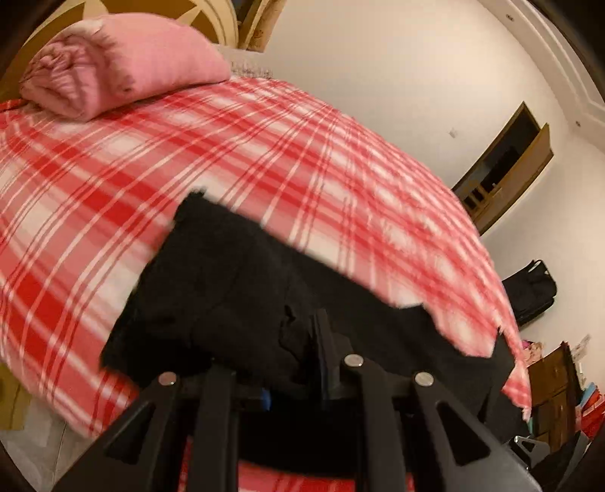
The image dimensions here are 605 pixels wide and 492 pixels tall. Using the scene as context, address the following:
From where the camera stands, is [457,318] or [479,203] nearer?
[457,318]

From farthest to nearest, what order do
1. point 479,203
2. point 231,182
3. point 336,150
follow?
1. point 479,203
2. point 336,150
3. point 231,182

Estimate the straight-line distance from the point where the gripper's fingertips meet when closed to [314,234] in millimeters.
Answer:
179

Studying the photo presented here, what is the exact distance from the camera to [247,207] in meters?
0.269

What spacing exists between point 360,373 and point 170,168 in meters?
0.297

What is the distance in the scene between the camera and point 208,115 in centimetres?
38.8

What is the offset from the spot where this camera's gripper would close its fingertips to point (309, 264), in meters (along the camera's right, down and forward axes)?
(0.015, -0.028, 0.122)

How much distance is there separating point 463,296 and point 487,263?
0.560 m

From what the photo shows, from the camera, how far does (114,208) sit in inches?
7.14

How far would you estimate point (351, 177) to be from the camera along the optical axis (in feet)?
1.609

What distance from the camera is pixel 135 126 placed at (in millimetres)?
265

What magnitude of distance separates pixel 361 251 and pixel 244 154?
0.793 feet

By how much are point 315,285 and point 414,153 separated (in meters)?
2.289

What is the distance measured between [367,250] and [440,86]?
2254 mm

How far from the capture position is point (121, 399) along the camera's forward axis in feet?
0.327

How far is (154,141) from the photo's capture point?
0.867 feet

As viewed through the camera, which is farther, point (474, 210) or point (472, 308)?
point (474, 210)

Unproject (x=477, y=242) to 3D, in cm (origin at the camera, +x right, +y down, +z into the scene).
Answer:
(86.1, -7.5, 84.9)

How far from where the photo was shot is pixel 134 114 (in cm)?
28.4

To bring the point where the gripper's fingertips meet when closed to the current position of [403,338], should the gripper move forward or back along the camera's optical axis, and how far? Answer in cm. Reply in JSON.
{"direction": "forward", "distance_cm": 10.0}

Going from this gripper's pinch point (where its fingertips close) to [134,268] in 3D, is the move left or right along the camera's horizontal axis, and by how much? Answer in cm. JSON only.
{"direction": "left", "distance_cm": 13.9}

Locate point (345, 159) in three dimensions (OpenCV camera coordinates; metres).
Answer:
(0.127, -0.252, 0.545)

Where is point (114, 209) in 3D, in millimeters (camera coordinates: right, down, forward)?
(-187, -50, 181)

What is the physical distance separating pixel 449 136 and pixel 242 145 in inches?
92.63

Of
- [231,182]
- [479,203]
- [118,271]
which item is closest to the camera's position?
[118,271]

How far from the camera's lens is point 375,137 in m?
1.043

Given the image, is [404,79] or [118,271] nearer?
[118,271]
